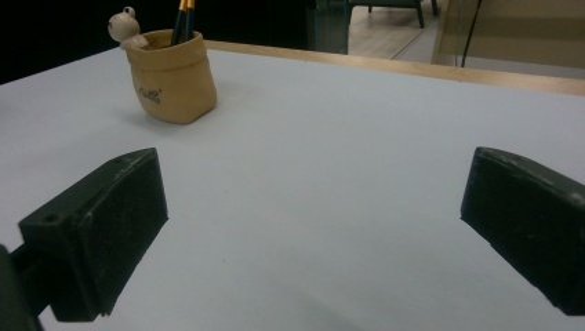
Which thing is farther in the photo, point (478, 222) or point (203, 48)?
point (203, 48)

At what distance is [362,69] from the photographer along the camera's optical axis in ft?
1.292

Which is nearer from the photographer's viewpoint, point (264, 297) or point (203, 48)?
point (264, 297)

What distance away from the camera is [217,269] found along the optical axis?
0.172m

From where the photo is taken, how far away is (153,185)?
3.09 inches

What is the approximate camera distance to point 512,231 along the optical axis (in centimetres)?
6.7

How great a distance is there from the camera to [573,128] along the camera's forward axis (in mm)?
246

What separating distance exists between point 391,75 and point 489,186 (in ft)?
1.080

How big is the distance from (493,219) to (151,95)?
30.5cm

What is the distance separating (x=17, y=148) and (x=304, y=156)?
295 mm

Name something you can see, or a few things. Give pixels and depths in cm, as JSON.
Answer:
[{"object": "holder", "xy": [171, 76], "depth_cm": 28.0}]

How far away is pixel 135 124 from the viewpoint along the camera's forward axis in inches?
12.64

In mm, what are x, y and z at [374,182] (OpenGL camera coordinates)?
(60, -13, -218)

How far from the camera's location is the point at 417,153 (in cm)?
23.9

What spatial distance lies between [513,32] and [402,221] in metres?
1.426

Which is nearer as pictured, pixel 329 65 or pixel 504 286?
pixel 504 286

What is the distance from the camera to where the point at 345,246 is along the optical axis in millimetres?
177

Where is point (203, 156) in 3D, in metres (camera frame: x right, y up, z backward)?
(-0.078, 0.008, -0.264)
